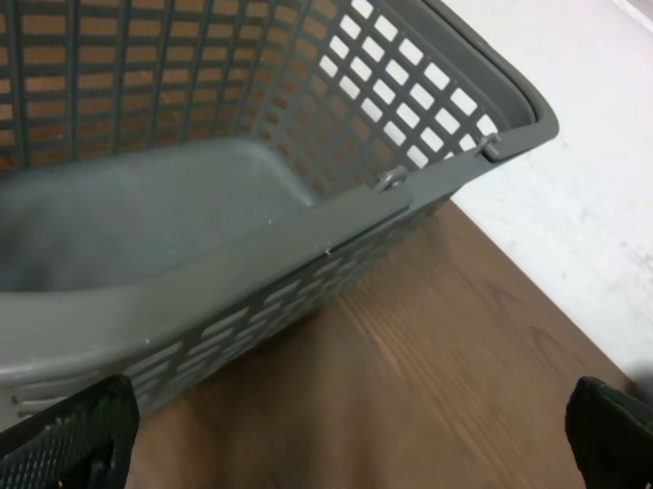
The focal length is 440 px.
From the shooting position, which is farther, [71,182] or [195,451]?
[71,182]

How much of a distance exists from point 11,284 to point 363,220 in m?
0.30

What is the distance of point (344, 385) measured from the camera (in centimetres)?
43.1

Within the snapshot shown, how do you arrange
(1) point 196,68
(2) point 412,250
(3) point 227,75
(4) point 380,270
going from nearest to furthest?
(1) point 196,68
(3) point 227,75
(4) point 380,270
(2) point 412,250

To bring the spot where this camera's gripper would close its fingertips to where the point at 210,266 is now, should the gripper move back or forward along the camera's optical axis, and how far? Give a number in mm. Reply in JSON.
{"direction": "forward", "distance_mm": 28}

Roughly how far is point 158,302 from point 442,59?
14.15 inches

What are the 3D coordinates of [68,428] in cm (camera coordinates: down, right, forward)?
(3.1, -4.3, 7.6)

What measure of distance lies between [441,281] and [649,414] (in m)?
0.53

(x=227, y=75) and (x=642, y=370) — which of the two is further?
(x=642, y=370)

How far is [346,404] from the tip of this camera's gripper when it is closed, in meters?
0.34

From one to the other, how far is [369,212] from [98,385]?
0.10 metres

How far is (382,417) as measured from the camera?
1.396ft

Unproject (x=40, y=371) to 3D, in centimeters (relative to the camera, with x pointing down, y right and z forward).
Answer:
(2.7, -6.1, 9.7)

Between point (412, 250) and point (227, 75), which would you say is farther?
point (412, 250)

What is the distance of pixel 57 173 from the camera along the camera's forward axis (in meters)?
0.40

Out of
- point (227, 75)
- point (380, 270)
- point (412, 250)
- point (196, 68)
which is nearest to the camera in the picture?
point (196, 68)

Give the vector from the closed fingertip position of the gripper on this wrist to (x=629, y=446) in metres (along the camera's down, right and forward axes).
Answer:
(0.001, 0.047, -0.023)

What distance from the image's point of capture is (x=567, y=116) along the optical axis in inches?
23.19

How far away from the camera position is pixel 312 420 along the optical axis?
1.295 ft

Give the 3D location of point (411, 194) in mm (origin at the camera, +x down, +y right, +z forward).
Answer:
(-20, 34, 173)

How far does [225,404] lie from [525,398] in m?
0.36

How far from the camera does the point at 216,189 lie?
0.48 metres

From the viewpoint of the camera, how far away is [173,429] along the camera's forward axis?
1.132 feet

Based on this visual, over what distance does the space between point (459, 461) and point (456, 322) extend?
17.3 cm

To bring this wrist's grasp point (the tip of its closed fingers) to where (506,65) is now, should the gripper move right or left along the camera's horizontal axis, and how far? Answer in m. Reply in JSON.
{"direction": "right", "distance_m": 0.148}

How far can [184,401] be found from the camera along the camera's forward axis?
0.36m

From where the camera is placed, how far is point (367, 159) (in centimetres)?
46.1
